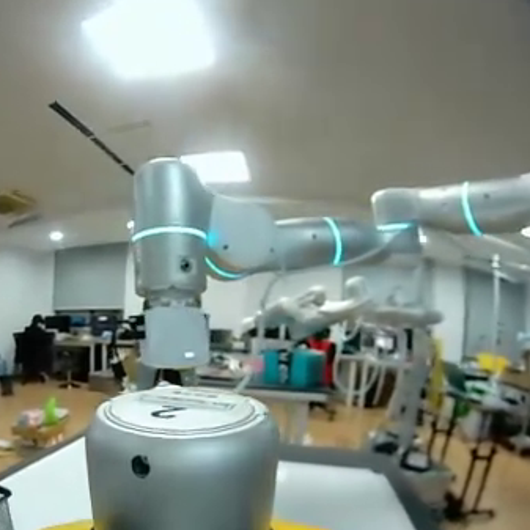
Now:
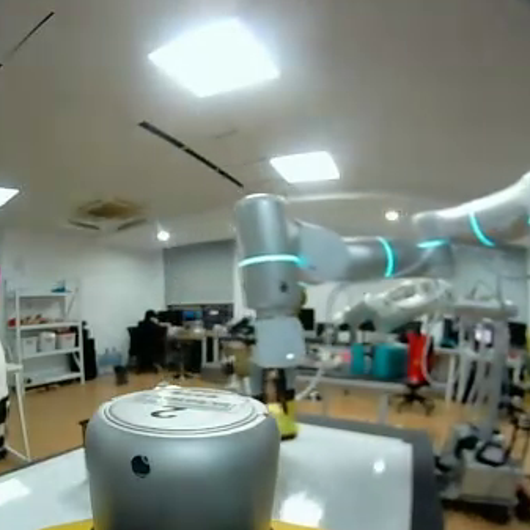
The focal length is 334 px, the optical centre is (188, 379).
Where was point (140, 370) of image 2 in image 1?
[26, 379]
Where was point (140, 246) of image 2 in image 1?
[32, 246]
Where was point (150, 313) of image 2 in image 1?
[37, 318]
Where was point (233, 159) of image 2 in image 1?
[140, 153]
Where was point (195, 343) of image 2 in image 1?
[83, 351]
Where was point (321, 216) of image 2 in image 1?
hidden
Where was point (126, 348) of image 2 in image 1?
[12, 355]
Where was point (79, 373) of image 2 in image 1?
out of view
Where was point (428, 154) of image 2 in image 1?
[349, 163]
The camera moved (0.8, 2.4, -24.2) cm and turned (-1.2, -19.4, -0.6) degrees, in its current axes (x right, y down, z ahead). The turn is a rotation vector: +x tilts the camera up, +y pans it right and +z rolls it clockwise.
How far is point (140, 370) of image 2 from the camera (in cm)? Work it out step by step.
Same point in image 1: (26, 379)
Lens distortion: too large to triangulate
Depth ≈ 609.7 cm
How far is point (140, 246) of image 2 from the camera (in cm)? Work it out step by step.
Same point in image 1: (32, 246)
Lens distortion: too large to triangulate
Depth ≈ 605.9 cm
